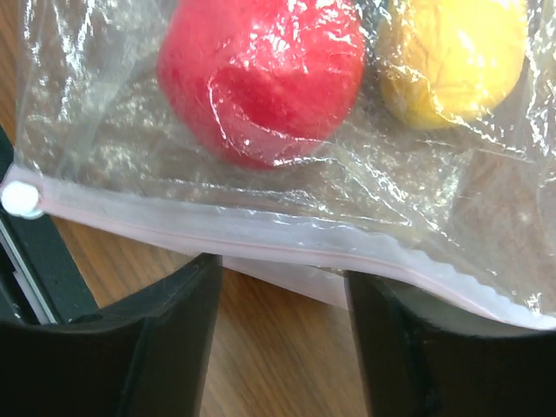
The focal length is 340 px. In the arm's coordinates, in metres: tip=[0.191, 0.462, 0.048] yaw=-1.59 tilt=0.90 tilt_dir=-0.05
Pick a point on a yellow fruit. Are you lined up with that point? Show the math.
Yellow fruit: at (450, 56)
Where the gripper would land, going straight down: (281, 255)
Error right in the image ≈ 0.065 m
Error up in the image ≈ 0.079 m
Image right, in the arm's axes = (cos(yaw), sin(yaw)) = (cos(-1.59), sin(-1.59)) = (-0.019, -1.000)
Image up, in the arm's axes = (-sin(yaw), cos(yaw)) = (1.000, -0.019)
Move = error right × image right + error up × image up = 0.065 × (-0.019, -1.000) + 0.079 × (1.000, -0.019) = (0.078, -0.067) m
New position = tip + move = (0.191, 0.462) + (0.078, -0.067) = (0.269, 0.395) m
Distance to move = √(0.078² + (-0.067)²) = 0.103 m
Lined up (within 0.02 m)? 0.103 ≥ 0.02, so no
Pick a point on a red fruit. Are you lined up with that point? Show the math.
Red fruit: at (259, 76)
Where the gripper would land, going straight down: (281, 255)
Error right in the image ≈ -0.008 m
Error up in the image ≈ 0.061 m
Image right, in the arm's axes = (cos(yaw), sin(yaw)) = (cos(-1.59), sin(-1.59)) = (-0.019, -1.000)
Image up, in the arm's axes = (-sin(yaw), cos(yaw)) = (1.000, -0.019)
Move = error right × image right + error up × image up = -0.008 × (-0.019, -1.000) + 0.061 × (1.000, -0.019) = (0.061, 0.007) m
New position = tip + move = (0.191, 0.462) + (0.061, 0.007) = (0.252, 0.469) m
Distance to move = √(0.061² + 0.007²) = 0.061 m
Lined up (within 0.02 m)? 0.061 ≥ 0.02, so no
